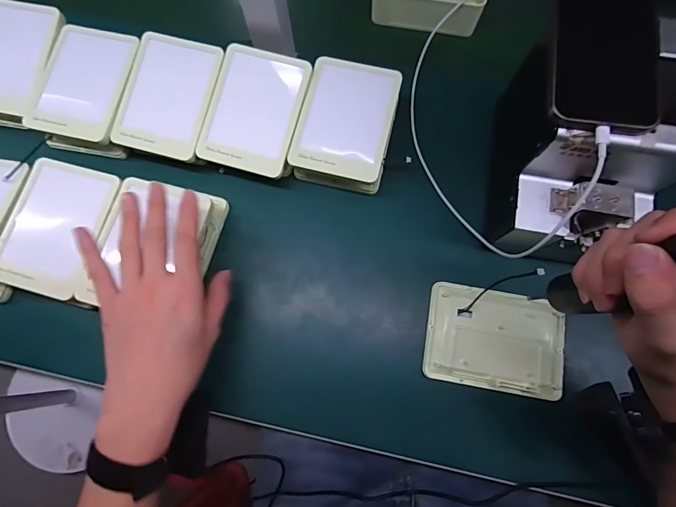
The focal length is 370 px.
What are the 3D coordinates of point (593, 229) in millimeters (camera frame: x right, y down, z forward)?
(228, -22, 333)

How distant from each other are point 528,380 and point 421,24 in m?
0.44

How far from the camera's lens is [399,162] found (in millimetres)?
435

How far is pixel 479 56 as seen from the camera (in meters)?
0.49

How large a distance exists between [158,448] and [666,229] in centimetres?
36.2

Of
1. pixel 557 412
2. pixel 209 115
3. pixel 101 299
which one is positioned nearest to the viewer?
pixel 101 299

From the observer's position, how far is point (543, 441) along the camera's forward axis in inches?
14.40

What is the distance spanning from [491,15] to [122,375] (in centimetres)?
55.8

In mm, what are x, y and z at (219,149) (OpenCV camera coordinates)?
(-131, -116, 413)

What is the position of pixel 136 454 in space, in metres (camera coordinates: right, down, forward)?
(-0.150, 0.149, 0.278)

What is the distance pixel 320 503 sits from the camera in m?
0.47

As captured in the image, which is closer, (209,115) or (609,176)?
(609,176)

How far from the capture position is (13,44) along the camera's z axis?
447 millimetres

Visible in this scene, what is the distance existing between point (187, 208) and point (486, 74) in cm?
41.4

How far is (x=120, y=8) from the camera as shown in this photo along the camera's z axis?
602 mm

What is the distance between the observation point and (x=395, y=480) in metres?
0.46

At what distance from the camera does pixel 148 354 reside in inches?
11.46

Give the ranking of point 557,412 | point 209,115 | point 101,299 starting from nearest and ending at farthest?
point 101,299
point 557,412
point 209,115

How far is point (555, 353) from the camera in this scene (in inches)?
14.77

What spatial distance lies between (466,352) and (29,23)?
631 mm

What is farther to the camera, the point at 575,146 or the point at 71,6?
the point at 71,6

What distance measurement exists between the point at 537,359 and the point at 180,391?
1.084 feet
